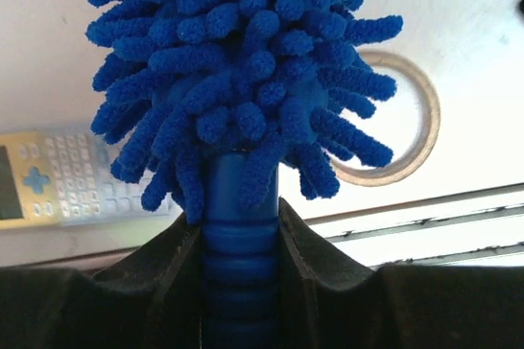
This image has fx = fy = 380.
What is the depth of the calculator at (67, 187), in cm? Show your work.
True size ≈ 7.6 cm
Edge pixels: (62, 127), (71, 225)
Size in the image = √((71 − 62)² + (225 − 127)²) = 98 px
Distance from the camera = focal length × true size / size in the image = 380 × 7.6 / 98 = 29.5 cm
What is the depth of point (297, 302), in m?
0.08
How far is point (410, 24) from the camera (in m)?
0.26
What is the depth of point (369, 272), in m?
0.08
